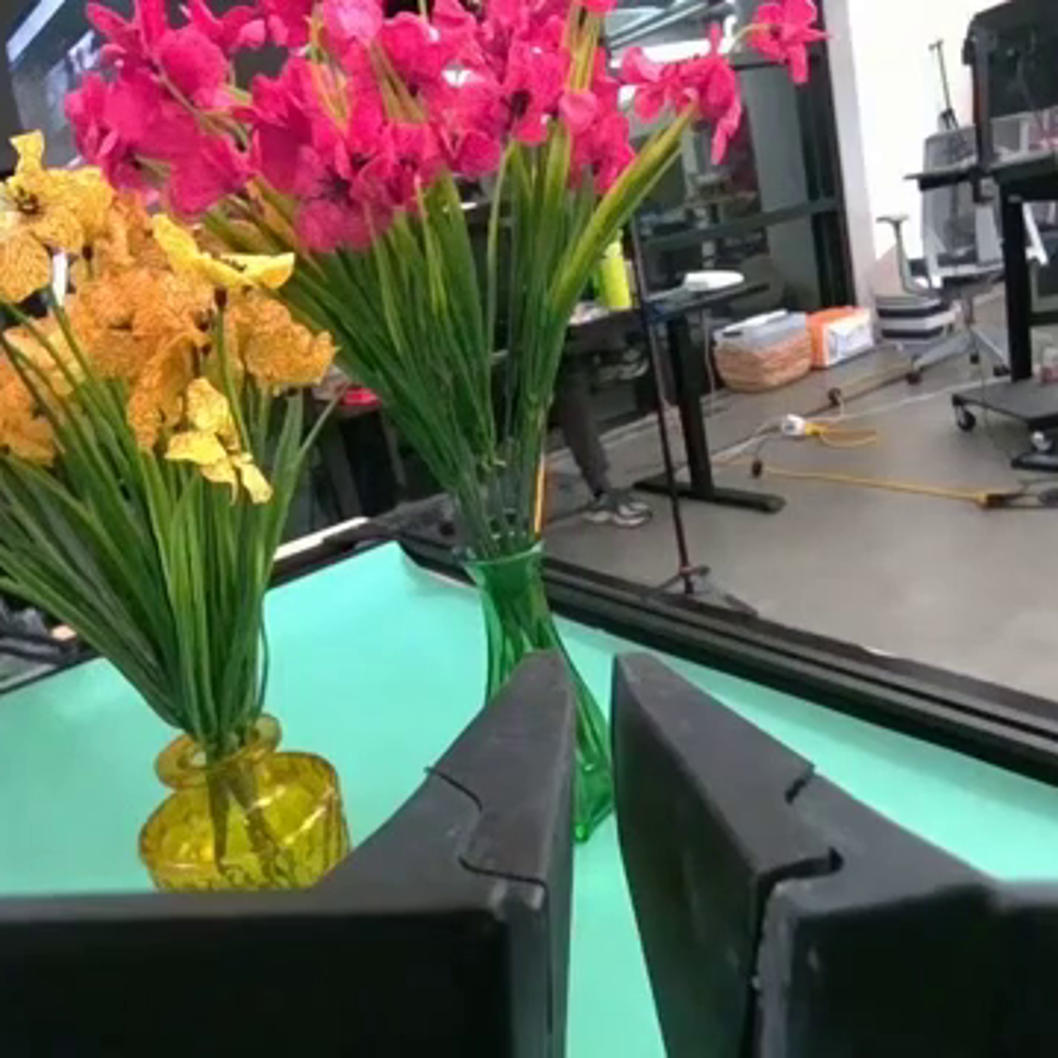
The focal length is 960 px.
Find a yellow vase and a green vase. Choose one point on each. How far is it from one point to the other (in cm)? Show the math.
Yellow vase: pixel (248, 833), depth ≈ 32.6 cm
Green vase: pixel (521, 630), depth ≈ 39.9 cm
Offset across the image ≈ 11.2 cm
Depth offset = 39.9 - 32.6 = 7.3 cm
Distance = √(offset across the image² + depth offset²) = √(11.2² + 7.3²) = 13.4 cm
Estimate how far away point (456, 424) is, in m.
0.36
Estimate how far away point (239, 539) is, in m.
0.31
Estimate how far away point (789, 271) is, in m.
4.71
